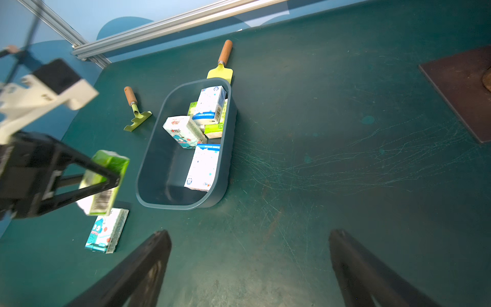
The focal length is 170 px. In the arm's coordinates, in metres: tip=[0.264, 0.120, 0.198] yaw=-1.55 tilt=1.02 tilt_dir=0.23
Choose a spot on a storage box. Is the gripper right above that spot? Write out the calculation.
Storage box: pixel (228, 159)
Spot straight below the gripper: (286, 248)
Error right in the picture: about -0.089 m
Error up in the picture: about 0.135 m
Picture right, in the arm's axes = (cos(yaw), sin(yaw)) = (cos(-1.55), sin(-1.55)) = (0.021, -1.000)
Picture up, in the arm's axes = (-sin(yaw), cos(yaw)) = (1.000, 0.021)
Move = error right * picture right + error up * picture up = -0.089 * (0.021, -1.000) + 0.135 * (1.000, 0.021) = (0.133, 0.092) m
Target = tip + move = (0.264, 0.120) + (0.133, 0.092) = (0.397, 0.212) m
Distance to move = sqrt(0.133^2 + 0.092^2) = 0.162 m
Lined up (within 0.02 m)? 0.162 >= 0.02, so no
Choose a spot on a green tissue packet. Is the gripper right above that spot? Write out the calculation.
Green tissue packet: pixel (108, 162)
Spot straight below the gripper: (286, 248)
Error right in the picture: about -0.199 m
Error up in the picture: about 0.087 m
Picture right, in the arm's axes = (cos(yaw), sin(yaw)) = (cos(-1.55), sin(-1.55)) = (0.021, -1.000)
Picture up, in the arm's axes = (-sin(yaw), cos(yaw)) = (1.000, 0.021)
Move = error right * picture right + error up * picture up = -0.199 * (0.021, -1.000) + 0.087 * (1.000, 0.021) = (0.083, 0.201) m
Target = tip + move = (0.264, 0.120) + (0.083, 0.201) = (0.347, 0.321) m
Distance to move = sqrt(0.083^2 + 0.201^2) = 0.217 m
Lined up (within 0.02 m)? 0.217 >= 0.02, so no
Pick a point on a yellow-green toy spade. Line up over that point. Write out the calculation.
Yellow-green toy spade: pixel (220, 71)
Spot straight below the gripper: (286, 248)
Error right in the picture: about -0.125 m
Error up in the picture: about 0.374 m
Picture right, in the arm's axes = (cos(yaw), sin(yaw)) = (cos(-1.55), sin(-1.55)) = (0.021, -1.000)
Picture up, in the arm's axes = (-sin(yaw), cos(yaw)) = (1.000, 0.021)
Move = error right * picture right + error up * picture up = -0.125 * (0.021, -1.000) + 0.374 * (1.000, 0.021) = (0.371, 0.133) m
Target = tip + move = (0.264, 0.120) + (0.371, 0.133) = (0.635, 0.253) m
Distance to move = sqrt(0.371^2 + 0.133^2) = 0.394 m
Lined up before moving (within 0.02 m)? 0.394 >= 0.02, so no
